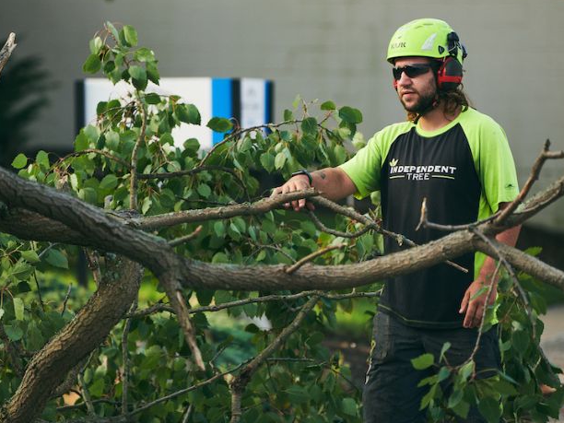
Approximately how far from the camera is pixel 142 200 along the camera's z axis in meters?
8.35

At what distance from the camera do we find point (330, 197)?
760cm

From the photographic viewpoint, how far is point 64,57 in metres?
25.1

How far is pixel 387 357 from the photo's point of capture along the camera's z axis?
7.56 meters

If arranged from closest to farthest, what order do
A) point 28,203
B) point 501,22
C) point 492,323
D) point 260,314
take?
point 28,203, point 492,323, point 260,314, point 501,22

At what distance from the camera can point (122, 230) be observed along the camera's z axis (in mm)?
5617

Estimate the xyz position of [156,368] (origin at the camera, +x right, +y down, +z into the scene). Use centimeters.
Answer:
(-48, 60, 864)

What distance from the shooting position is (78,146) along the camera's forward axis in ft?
27.3

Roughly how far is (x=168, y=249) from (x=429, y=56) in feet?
6.33

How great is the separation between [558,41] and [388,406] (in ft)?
53.9

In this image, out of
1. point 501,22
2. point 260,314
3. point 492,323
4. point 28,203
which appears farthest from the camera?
point 501,22

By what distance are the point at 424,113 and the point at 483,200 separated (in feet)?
1.28

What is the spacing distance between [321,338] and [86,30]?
56.0 feet

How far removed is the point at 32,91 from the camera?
80.9 ft

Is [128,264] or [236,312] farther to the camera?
[236,312]

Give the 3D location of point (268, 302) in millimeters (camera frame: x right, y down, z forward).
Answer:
(-48, 330, 8227)

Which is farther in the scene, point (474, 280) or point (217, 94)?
point (217, 94)

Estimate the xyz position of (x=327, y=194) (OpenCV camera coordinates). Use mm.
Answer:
(153, -55, 7615)

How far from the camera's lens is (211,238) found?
8162mm

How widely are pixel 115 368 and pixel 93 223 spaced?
3.31 m

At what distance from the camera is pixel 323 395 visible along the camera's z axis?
8.09 m

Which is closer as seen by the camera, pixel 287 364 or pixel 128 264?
pixel 128 264

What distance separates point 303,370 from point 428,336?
114 centimetres
